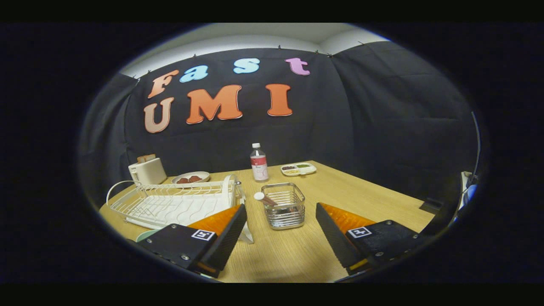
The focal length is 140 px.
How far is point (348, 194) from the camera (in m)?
0.36
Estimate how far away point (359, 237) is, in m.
0.06
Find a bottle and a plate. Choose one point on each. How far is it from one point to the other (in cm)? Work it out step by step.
Bottle: at (257, 156), depth ≈ 52.8 cm
Plate: at (303, 168), depth ≈ 63.8 cm
Offset across the image ≈ 20.7 cm
Depth offset = 63.8 − 52.8 = 11.0 cm
Total distance = √(offset across the image² + depth offset²) = √(20.7² + 11.0²) = 23.4 cm
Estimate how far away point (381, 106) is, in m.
0.64
